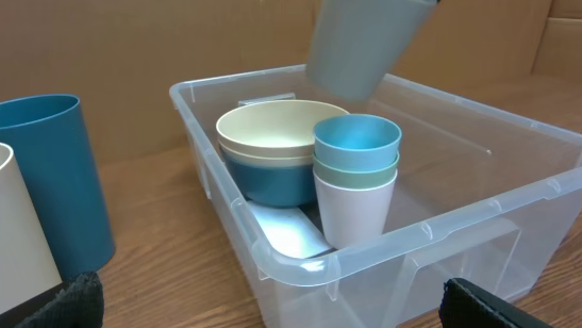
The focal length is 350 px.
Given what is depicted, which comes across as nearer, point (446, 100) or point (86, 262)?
point (86, 262)

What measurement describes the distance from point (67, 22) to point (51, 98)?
207 millimetres

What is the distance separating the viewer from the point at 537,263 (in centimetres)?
28.6

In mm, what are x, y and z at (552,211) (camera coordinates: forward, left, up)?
(245, -181, -33)

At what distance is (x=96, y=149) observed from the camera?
54.9 cm

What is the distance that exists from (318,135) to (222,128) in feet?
0.48

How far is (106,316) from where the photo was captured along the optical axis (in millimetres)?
294

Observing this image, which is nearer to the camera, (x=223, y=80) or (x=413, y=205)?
(x=413, y=205)

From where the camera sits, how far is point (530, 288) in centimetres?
30.8

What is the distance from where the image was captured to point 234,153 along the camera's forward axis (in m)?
0.38

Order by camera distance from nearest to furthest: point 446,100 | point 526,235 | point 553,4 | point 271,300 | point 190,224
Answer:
point 271,300 < point 526,235 < point 446,100 < point 190,224 < point 553,4

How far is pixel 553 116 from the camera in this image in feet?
2.23

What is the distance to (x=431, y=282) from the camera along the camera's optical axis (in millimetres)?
242

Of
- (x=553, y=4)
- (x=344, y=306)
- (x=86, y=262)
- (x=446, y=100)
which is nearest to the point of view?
(x=344, y=306)

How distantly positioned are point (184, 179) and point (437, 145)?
34.5 cm

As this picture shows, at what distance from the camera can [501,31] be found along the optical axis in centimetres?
85.0

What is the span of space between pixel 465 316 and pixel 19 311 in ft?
0.33

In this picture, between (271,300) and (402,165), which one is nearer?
(271,300)

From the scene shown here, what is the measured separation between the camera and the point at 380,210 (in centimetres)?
31.5

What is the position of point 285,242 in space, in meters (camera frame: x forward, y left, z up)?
(0.367, 0.006, -0.083)

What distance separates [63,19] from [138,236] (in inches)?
12.69

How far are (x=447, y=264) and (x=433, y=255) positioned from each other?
36mm

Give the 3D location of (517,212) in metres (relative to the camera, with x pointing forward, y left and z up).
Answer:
(0.223, -0.143, -0.031)
